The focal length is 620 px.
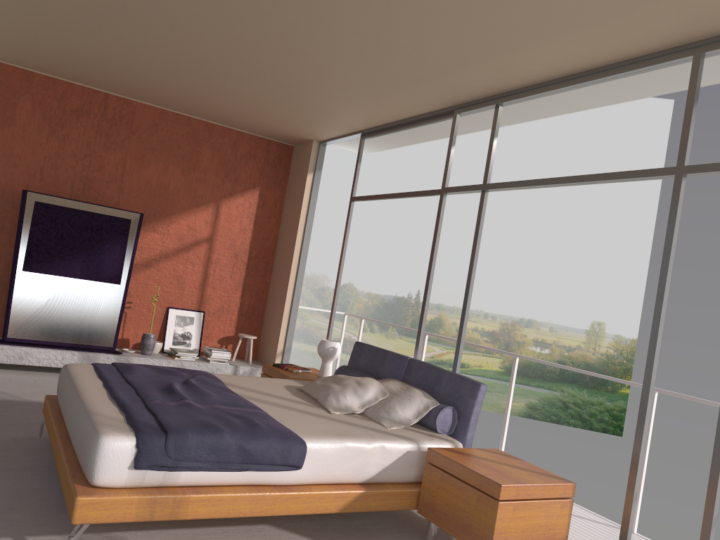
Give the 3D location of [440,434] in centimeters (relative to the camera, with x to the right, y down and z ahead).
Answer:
(52, 108, 407)

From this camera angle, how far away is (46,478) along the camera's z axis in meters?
3.71

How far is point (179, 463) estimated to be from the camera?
118 inches

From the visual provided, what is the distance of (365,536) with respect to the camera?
12.0 ft

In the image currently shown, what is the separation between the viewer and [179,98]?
22.6 feet

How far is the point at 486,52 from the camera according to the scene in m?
4.26

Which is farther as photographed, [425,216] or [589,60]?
[425,216]

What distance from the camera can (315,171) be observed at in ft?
25.6

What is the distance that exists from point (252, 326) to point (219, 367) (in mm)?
934

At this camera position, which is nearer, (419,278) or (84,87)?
(84,87)

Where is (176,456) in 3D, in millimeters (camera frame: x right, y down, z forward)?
(-882, 895, 2991)

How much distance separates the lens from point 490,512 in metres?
3.18

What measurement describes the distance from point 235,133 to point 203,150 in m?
0.48

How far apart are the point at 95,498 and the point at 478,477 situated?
1.88m

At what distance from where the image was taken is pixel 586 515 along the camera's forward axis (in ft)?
14.8

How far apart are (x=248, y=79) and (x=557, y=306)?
19.9 metres

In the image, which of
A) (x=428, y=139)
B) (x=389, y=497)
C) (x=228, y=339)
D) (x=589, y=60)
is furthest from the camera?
(x=228, y=339)

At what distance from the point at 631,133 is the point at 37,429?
2354 centimetres

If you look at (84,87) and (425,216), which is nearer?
(84,87)

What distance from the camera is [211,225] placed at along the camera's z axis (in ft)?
25.5

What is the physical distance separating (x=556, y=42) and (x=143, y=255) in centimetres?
530

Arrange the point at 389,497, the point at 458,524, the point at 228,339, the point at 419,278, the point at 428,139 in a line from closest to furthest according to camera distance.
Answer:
the point at 458,524 < the point at 389,497 < the point at 428,139 < the point at 228,339 < the point at 419,278

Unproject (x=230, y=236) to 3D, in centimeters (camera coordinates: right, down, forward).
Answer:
(-164, -42, 792)
